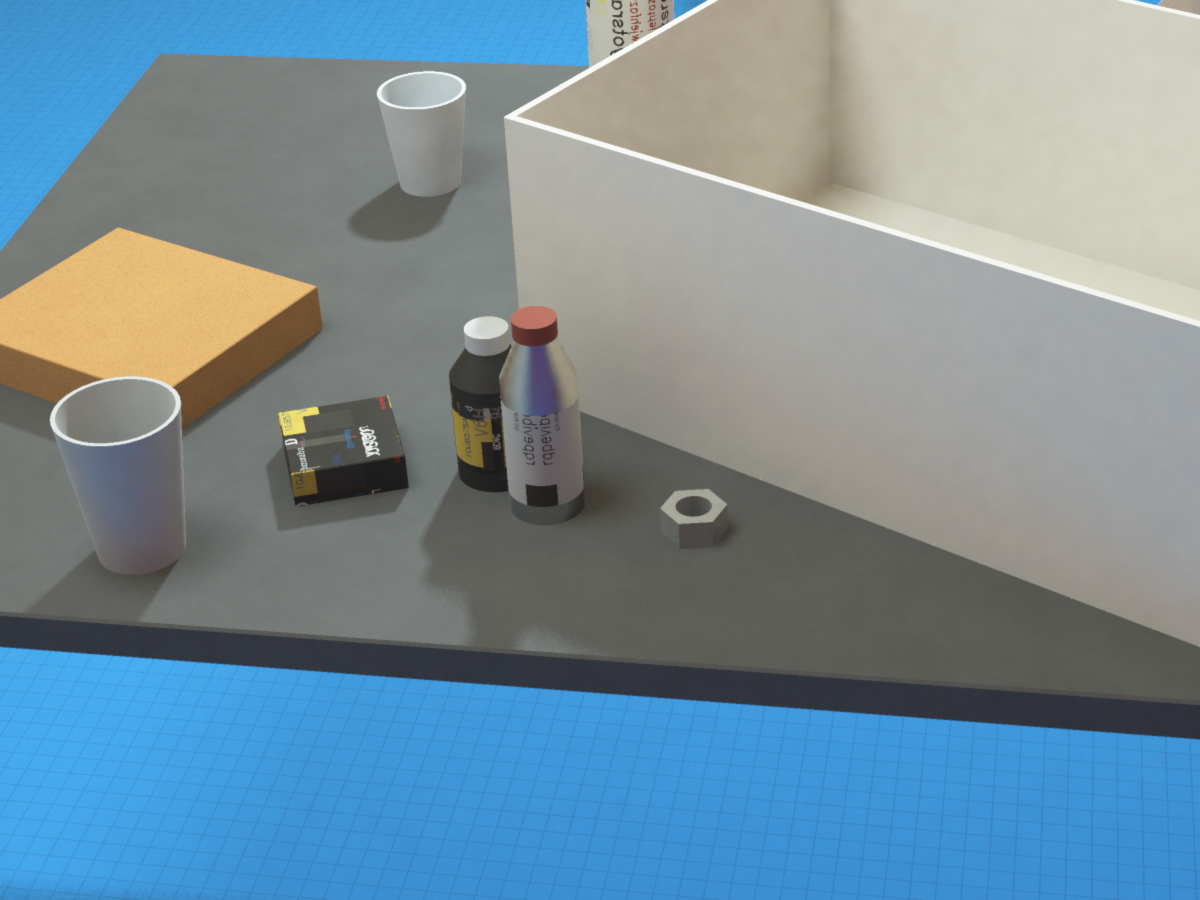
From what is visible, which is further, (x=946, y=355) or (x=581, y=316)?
(x=581, y=316)

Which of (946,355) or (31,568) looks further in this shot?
(31,568)

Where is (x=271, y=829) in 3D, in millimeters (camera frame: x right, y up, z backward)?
(-339, -392, -2421)

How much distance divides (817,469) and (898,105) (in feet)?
1.444

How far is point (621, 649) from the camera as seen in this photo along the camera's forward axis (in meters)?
1.460

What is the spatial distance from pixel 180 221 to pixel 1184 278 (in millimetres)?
824

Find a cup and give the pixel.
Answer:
(126, 473)

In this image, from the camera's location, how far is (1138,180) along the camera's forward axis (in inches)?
69.98

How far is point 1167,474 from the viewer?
1.388 metres

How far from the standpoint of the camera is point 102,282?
181.2 cm

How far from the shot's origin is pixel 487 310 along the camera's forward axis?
1824 millimetres

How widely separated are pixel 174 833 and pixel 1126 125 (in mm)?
1244

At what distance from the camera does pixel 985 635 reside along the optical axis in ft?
4.771

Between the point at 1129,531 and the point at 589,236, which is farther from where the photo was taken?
the point at 589,236

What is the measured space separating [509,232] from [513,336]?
1.394 feet

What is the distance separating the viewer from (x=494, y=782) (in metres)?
2.465

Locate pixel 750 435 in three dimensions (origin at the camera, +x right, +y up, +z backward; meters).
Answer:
(0.102, 0.010, -1.595)

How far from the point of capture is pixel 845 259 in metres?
1.468
